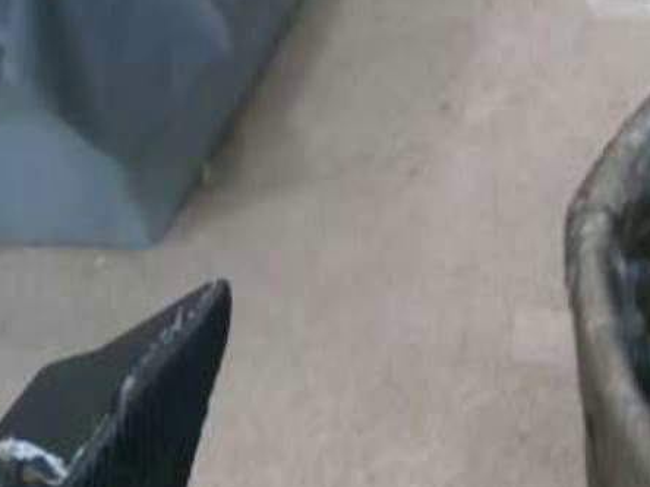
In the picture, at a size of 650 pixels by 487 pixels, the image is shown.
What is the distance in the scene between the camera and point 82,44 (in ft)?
2.07

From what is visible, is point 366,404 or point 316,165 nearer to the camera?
point 366,404

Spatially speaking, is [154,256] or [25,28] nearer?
[25,28]

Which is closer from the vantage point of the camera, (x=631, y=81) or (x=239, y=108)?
(x=631, y=81)

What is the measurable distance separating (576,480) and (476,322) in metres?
0.15

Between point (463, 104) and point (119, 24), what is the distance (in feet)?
1.18

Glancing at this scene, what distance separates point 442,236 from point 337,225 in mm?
112

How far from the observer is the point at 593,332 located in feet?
0.73

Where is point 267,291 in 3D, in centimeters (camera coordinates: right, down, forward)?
(-5.2, 3.6, 69.8)

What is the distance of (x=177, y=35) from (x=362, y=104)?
10.02 inches

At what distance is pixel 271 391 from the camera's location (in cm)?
61.8

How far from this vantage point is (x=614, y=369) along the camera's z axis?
0.684 feet

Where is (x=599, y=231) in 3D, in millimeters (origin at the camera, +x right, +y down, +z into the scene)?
(99, -3, 247)

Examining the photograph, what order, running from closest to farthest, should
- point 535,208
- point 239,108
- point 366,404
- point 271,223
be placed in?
1. point 366,404
2. point 535,208
3. point 271,223
4. point 239,108

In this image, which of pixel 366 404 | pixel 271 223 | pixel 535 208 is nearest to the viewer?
pixel 366 404

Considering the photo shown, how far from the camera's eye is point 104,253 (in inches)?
31.63

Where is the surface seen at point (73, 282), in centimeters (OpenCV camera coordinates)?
(-25.3, 3.3, 78.7)

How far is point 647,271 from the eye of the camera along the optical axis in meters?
0.26

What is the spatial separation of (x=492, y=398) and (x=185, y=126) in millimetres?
407

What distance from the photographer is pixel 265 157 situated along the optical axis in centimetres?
83.5

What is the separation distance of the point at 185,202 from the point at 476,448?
0.42 meters

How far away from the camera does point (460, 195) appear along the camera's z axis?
2.315 feet

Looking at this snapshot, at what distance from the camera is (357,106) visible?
33.42 inches
